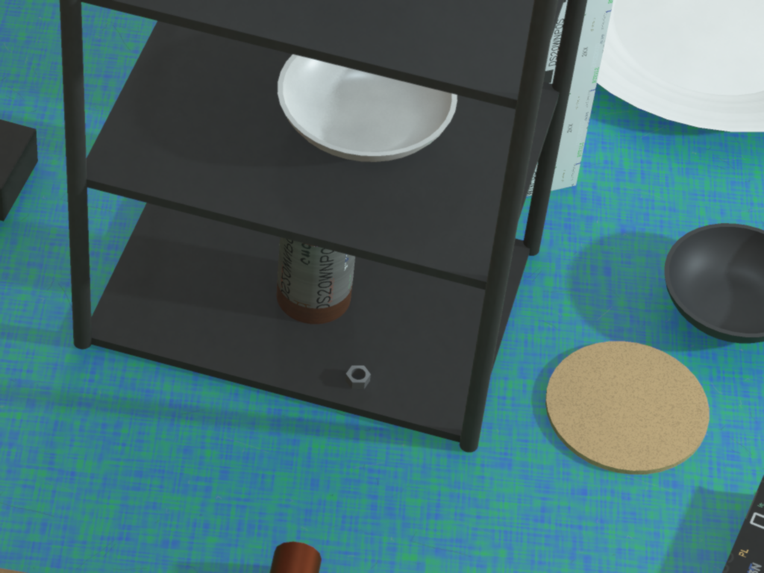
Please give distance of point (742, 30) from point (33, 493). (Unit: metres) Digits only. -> 0.62
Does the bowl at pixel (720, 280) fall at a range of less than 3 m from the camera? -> yes
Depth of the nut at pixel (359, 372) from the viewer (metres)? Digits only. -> 1.36
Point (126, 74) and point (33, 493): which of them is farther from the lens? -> point (126, 74)
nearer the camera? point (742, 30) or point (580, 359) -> point (580, 359)
